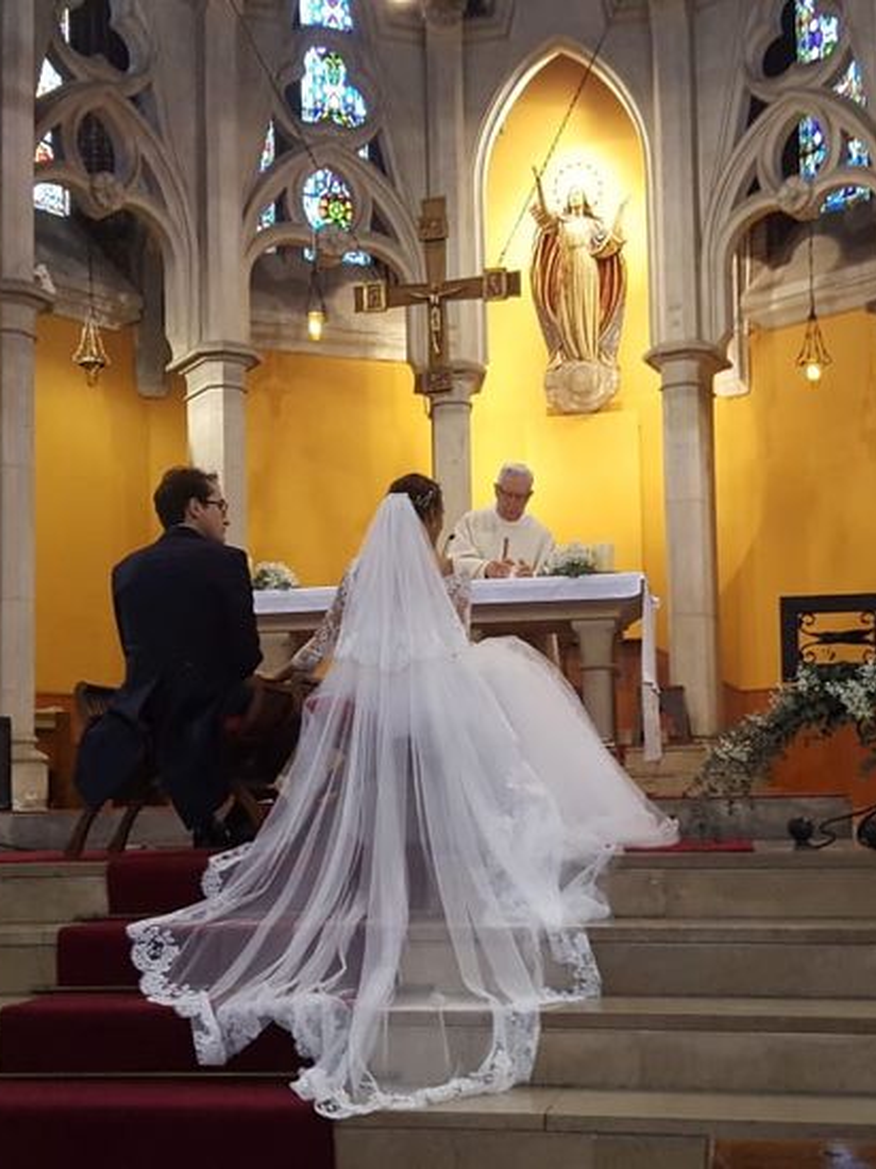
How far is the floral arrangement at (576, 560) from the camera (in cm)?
1050.8
